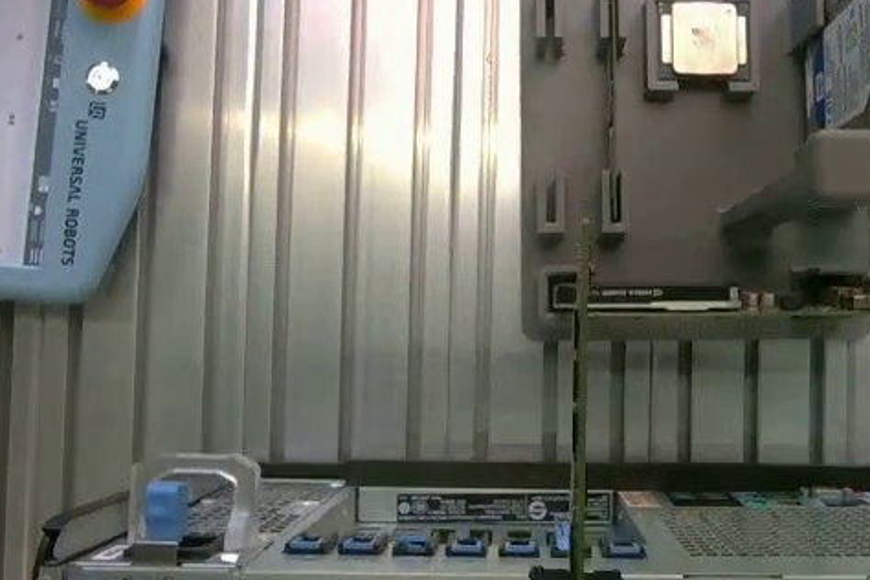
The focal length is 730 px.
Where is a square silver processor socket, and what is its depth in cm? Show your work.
Location: (703, 35)
Endpoints: (661, 39), (746, 39)
Size in pixels = 746 - 661 = 85 px
Actual size ~ 4.9 cm
Distance from the camera = focal length * actual size / size in pixels = 730 * 4.9 / 85 = 42.1 cm
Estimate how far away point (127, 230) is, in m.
0.419
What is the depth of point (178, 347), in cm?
41.8
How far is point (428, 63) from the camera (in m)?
0.431
